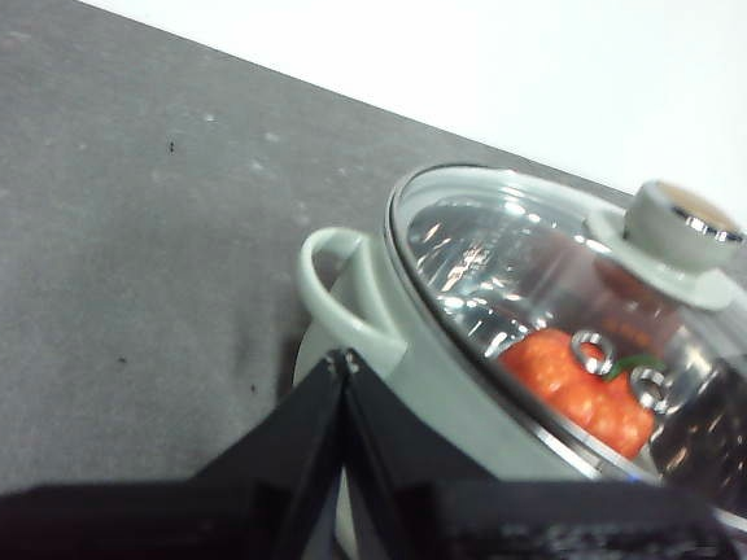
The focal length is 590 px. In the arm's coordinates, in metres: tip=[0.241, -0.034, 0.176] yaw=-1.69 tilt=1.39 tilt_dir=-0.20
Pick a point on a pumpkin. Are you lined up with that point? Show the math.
Pumpkin: pixel (572, 385)
Going straight down, the gripper lands: below the picture
Offset right in the picture: about 0.146 m
Offset up in the picture: about 0.108 m
Picture right, in the arm's axes = (cos(yaw), sin(yaw)) = (cos(-1.69), sin(-1.69)) = (-0.119, -0.993)
Picture up, in the arm's axes = (-sin(yaw), cos(yaw)) = (0.993, -0.119)
Move = offset right * picture right + offset up * picture up = 0.146 * (-0.119, -0.993) + 0.108 * (0.993, -0.119) = (0.090, -0.158) m
Goal = tip + move = (0.241, -0.034) + (0.090, -0.158) = (0.331, -0.192) m
Distance to move = sqrt(0.090^2 + (-0.158)^2) = 0.182 m
Lined up (within 0.02 m)? 0.182 >= 0.02, so no
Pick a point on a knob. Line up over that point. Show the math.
Knob: pixel (676, 230)
Going straight down, the gripper lands: below the picture
Offset right in the picture: about 0.141 m
Offset up in the picture: about 0.116 m
Picture right, in the arm's axes = (cos(yaw), sin(yaw)) = (cos(-1.69), sin(-1.69)) = (-0.119, -0.993)
Picture up, in the arm's axes = (-sin(yaw), cos(yaw)) = (0.993, -0.119)
Move = offset right * picture right + offset up * picture up = 0.141 * (-0.119, -0.993) + 0.116 * (0.993, -0.119) = (0.098, -0.154) m
Goal = tip + move = (0.241, -0.034) + (0.098, -0.154) = (0.339, -0.188) m
Distance to move = sqrt(0.098^2 + (-0.154)^2) = 0.183 m
Lined up before moving (within 0.02 m)? 0.183 >= 0.02, so no
